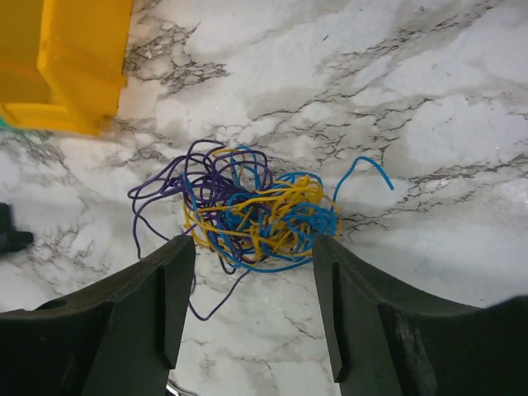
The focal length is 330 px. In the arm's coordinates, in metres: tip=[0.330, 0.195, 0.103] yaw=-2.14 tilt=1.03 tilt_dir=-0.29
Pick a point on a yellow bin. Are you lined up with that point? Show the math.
Yellow bin: pixel (63, 78)
Spot straight below the gripper: (301, 239)
Offset right in the image ≈ -0.173 m
Offset up in the image ≈ 0.124 m
Image right, in the arm's axes = (cos(yaw), sin(yaw)) = (cos(-2.14), sin(-2.14)) = (-0.539, -0.842)
Image up, in the arm's axes = (-sin(yaw), cos(yaw)) = (0.842, -0.539)
Move = offset right · image right + offset up · image up = -0.173 · (-0.539, -0.842) + 0.124 · (0.842, -0.539) = (0.198, 0.079) m
New position = tip + move = (0.330, 0.195) + (0.198, 0.079) = (0.528, 0.274) m
Length of the move = √(0.198² + 0.079²) = 0.213 m
Lined up (within 0.02 m)? 0.213 ≥ 0.02, so no
